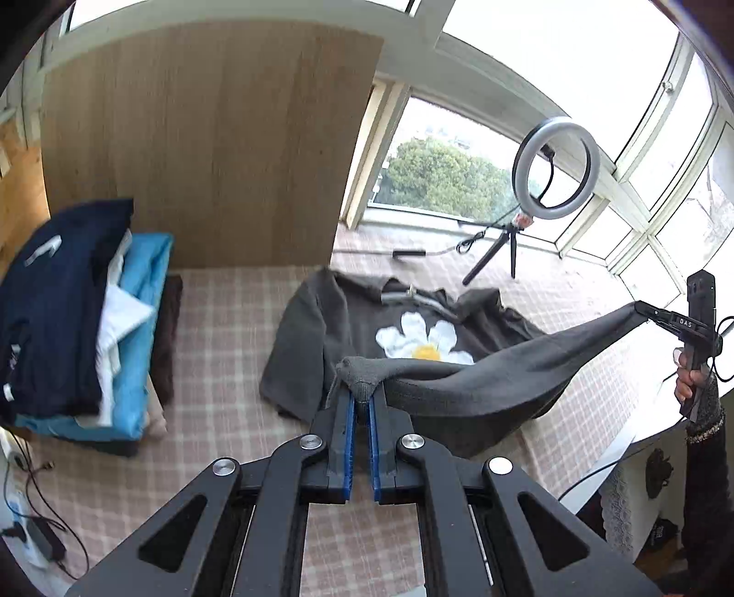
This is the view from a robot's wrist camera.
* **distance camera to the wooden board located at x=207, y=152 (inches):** 10.5
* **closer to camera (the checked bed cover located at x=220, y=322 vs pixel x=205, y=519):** pixel x=205, y=519
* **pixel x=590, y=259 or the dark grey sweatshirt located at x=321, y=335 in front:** dark grey sweatshirt located at x=321, y=335
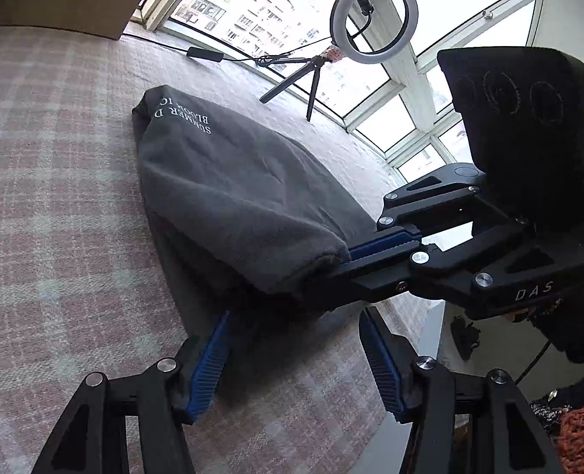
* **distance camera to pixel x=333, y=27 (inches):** 16.1
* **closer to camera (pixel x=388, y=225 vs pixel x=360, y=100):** pixel x=388, y=225
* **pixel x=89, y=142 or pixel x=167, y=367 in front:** pixel x=167, y=367
